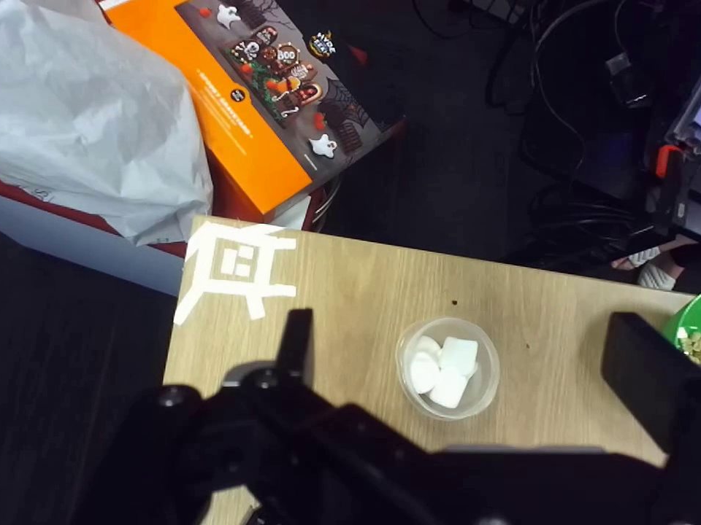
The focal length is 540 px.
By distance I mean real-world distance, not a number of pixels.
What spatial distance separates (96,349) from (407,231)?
767mm

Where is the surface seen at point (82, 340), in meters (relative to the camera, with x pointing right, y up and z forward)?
(-0.572, -0.166, 1.159)

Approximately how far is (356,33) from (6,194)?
1.067 meters

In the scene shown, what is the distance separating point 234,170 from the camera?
0.698 m

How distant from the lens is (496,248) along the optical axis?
140.8 cm

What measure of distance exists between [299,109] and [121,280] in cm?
68.0

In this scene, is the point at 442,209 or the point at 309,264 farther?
the point at 442,209

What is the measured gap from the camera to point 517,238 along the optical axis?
142.6cm

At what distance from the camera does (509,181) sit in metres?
1.464

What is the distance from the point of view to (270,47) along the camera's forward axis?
753 mm

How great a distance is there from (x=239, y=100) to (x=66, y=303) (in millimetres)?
714

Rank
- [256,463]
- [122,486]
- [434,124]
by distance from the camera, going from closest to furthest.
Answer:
1. [122,486]
2. [256,463]
3. [434,124]

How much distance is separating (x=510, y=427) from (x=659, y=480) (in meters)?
0.504

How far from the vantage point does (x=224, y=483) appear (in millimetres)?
116

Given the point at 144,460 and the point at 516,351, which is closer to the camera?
the point at 144,460

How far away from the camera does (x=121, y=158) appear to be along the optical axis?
573mm

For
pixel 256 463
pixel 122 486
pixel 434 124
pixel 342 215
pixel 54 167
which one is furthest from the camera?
pixel 434 124

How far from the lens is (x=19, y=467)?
108.8cm

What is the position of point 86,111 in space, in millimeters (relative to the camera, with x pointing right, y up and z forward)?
(-259, 149, 535)

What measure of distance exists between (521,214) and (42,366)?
3.947 ft

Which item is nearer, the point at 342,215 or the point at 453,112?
the point at 342,215

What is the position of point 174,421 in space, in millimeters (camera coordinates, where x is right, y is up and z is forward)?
(-33, -29, 100)

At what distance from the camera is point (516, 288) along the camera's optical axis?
584 mm
